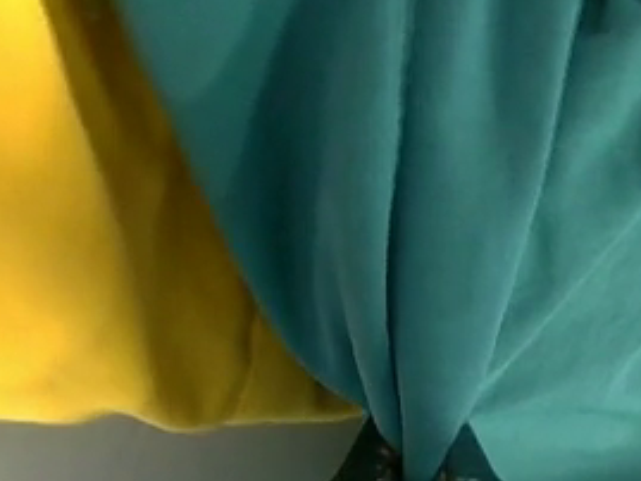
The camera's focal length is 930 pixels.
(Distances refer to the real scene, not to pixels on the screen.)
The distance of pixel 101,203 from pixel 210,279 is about 0.9 in.
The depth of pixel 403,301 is 5.2 in.
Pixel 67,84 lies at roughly 5.4 in from the camera.
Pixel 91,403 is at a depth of 5.8 in.
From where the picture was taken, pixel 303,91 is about 5.4 in away.
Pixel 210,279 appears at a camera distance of 6.1 in.
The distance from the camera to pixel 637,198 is 6.8 in.
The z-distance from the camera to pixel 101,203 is 5.6 in.
